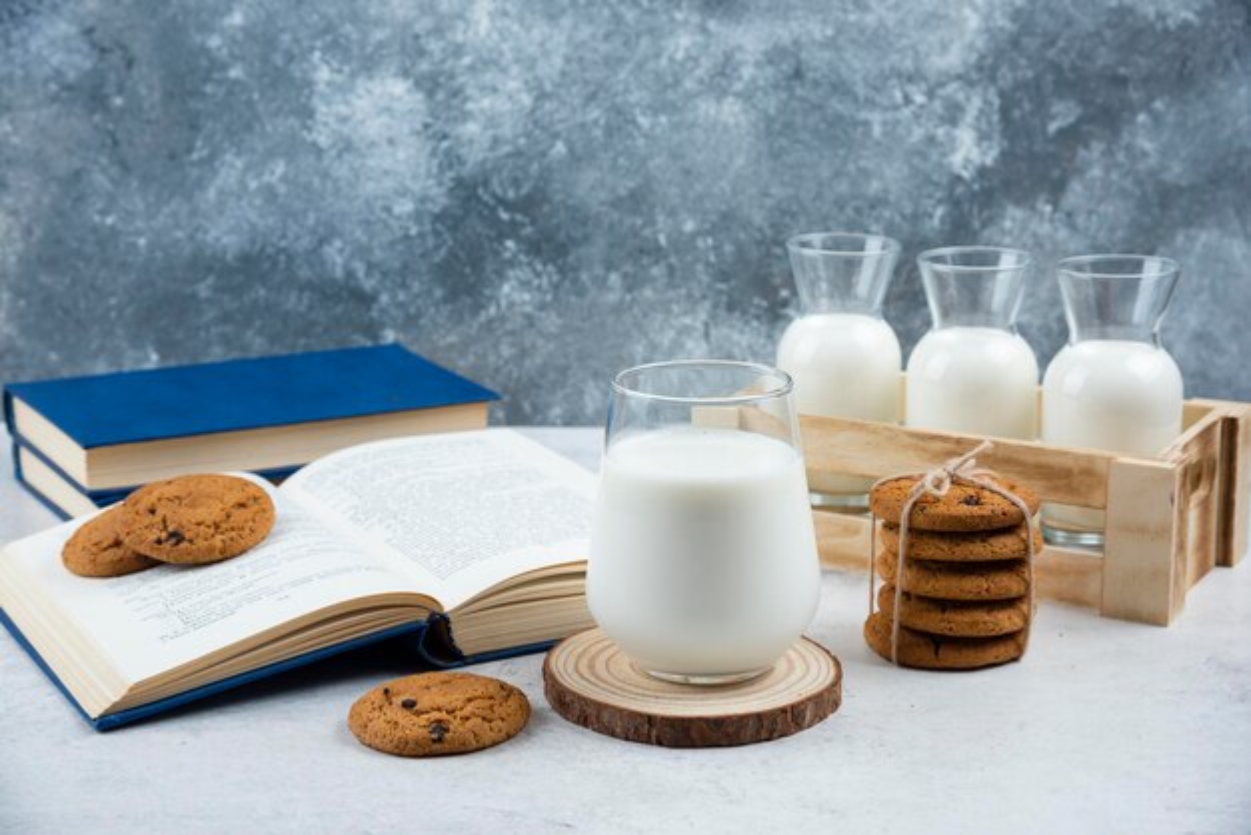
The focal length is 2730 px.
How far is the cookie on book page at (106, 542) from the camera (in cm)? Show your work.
Opposite edges: (61, 555), (120, 514)
Real size ≈ 2.8 cm
Size in pixels = √((120 - 61)² + (555 - 514)²) = 72 px
Distance = focal length × real size / size in pixels = 2730 × 2.8 / 72 = 106.2 cm
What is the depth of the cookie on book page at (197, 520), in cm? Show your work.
Opposite edges: (117, 519), (276, 519)
Real size ≈ 6.2 cm
Size in pixels = 276 - 117 = 159 px
Distance = focal length × real size / size in pixels = 2730 × 6.2 / 159 = 106.5 cm
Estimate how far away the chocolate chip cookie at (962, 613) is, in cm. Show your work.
Opposite edges: (878, 607), (1027, 621)
Real size ≈ 5.7 cm
Size in pixels = √((1027 - 878)² + (621 - 607)²) = 150 px
Distance = focal length × real size / size in pixels = 2730 × 5.7 / 150 = 103.7 cm
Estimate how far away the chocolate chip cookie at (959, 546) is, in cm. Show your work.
Opposite edges: (875, 543), (1042, 544)
Real size ≈ 6.3 cm
Size in pixels = √((1042 - 875)² + (544 - 543)²) = 167 px
Distance = focal length × real size / size in pixels = 2730 × 6.3 / 167 = 103.0 cm
